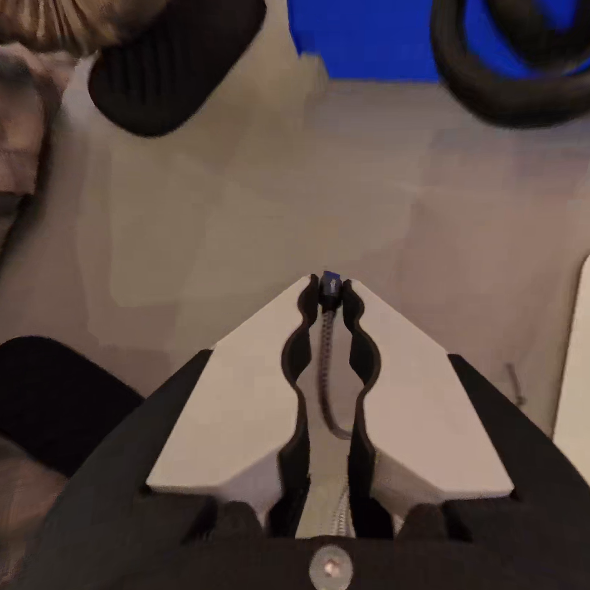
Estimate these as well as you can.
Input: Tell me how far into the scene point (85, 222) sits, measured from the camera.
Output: 14.2 inches
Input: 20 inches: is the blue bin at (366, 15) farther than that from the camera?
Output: no
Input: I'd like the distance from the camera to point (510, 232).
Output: 9.6 inches
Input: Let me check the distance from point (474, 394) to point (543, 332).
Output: 7.3 inches
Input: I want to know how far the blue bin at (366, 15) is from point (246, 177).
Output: 5.7 inches
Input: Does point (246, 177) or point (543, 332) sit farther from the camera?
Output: point (246, 177)
